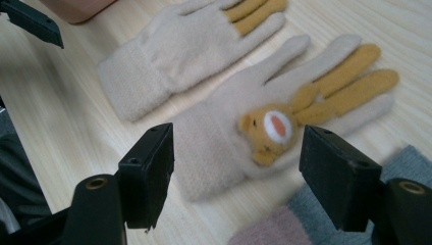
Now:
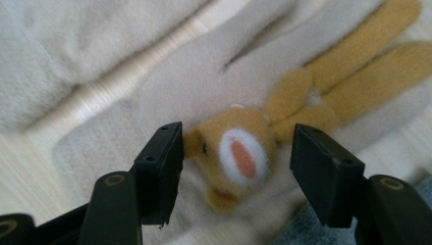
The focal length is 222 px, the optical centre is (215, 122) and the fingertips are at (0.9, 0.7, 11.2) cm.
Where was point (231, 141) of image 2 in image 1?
[271, 116]
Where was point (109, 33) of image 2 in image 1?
[196, 65]
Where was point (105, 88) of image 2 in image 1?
[188, 97]
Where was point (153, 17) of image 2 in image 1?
[221, 57]
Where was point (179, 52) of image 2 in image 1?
[237, 75]
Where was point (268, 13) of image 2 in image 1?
[289, 54]
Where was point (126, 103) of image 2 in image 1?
[204, 103]
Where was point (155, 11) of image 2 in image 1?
[223, 54]
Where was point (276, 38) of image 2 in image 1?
[295, 68]
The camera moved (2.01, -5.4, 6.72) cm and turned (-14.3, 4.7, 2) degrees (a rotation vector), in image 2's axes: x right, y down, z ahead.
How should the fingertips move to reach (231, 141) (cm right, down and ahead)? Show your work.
In image 1: (271, 116)
Lens distortion: small
Without the rotation = (271, 116) rotated by (14.3, -4.7, -2) degrees = (252, 58)
Disparity in y = 58 - 141 = -83 px
Pixels from centre = 58 - 122 = -64 px
Depth = (focal length * move down - pixels from centre * move ahead) / disparity = (222 * (-5.4) - (-64) * 6.72) / (-83) = (-1198.8 - (-430.08)) / (-83) = -768.72 / (-83) = 9.3 cm
Right of the camera = (x - centre x) * depth / focal length = (231 - 215) * 9.3 / 222 = 0.7 cm
Down from the camera = (y - centre y) * depth / focal length = (141 - 122) * 9.3 / 222 = 0.8 cm
From the fingertips = (right, down, depth) - fingertips = (0.7, 0.8, 9.3) - (0.9, 0.7, 11.2) = (-0.2, 0.1, -1.9) cm
Is that point where the fingertips would close? yes
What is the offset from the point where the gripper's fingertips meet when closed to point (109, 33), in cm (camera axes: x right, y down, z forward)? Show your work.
In image 1: (196, 65)
Lens distortion: small
Without the rotation = (196, 65) rotated by (14.3, -4.7, -2) degrees = (171, 0)
Disparity in x = 171 - 109 = 62 px
Pixels from centre = 171 - 215 = -44 px
Depth = (focal length * move right - pixels from centre * move ahead) / disparity = (222 * 2.01 - (-44) * 6.72) / 62 = (446.22 - (-295.68)) / 62 = 741.9 / 62 = 12.0 cm
Right of the camera = (x - centre x) * depth / focal length = (109 - 215) * 12.0 / 222 = -5.7 cm
Down from the camera = (y - centre y) * depth / focal length = (33 - 122) * 12.0 / 222 = -4.8 cm
From the fingertips = (right, down, depth) - fingertips = (-5.7, -4.8, 12.0) - (0.9, 0.7, 11.2) = (-6.6, -5.5, 0.8) cm
Is that point where the fingertips would close? no
